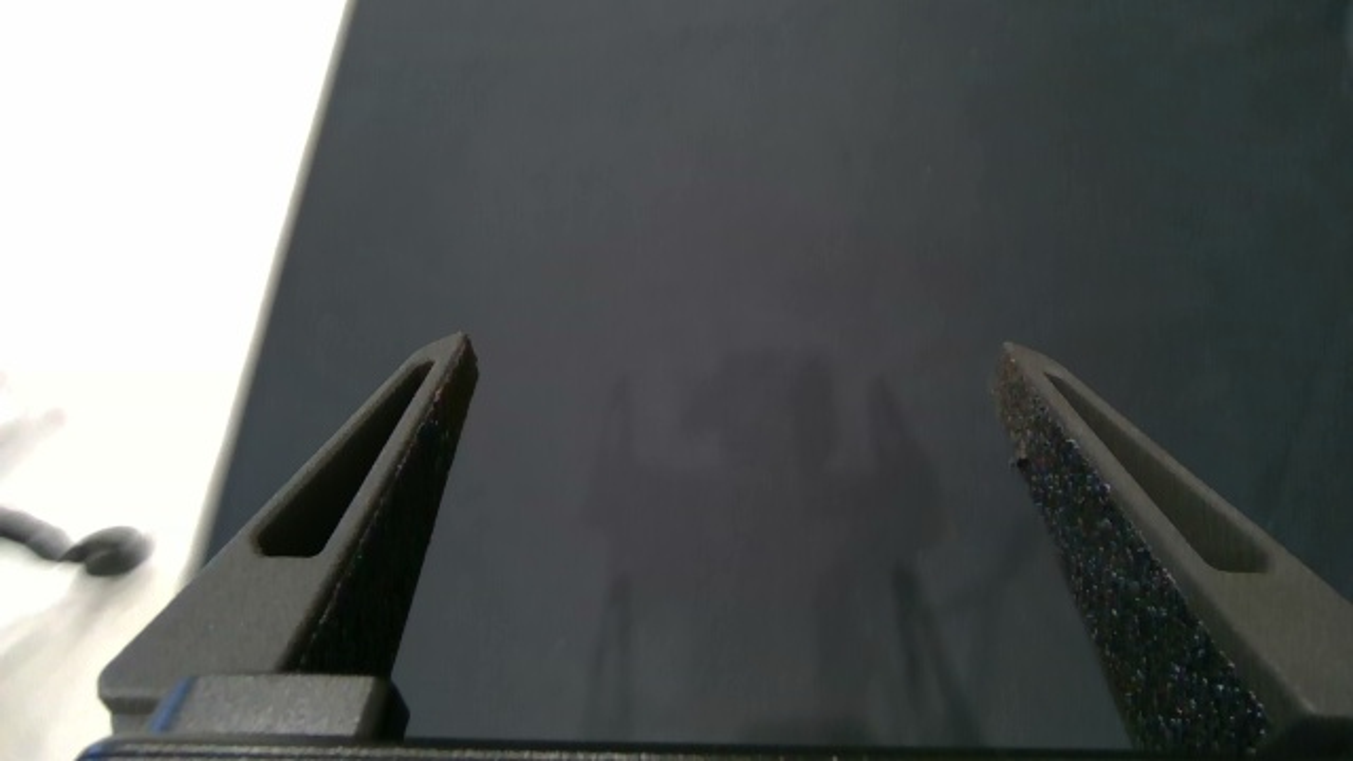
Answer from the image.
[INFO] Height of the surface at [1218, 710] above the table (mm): 176
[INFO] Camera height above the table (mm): 263
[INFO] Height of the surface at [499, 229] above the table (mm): 0
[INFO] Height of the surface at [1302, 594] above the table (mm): 176
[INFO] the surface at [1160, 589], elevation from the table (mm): 172
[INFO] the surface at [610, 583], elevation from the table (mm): 0
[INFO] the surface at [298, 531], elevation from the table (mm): 187
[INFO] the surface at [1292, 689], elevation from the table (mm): 183
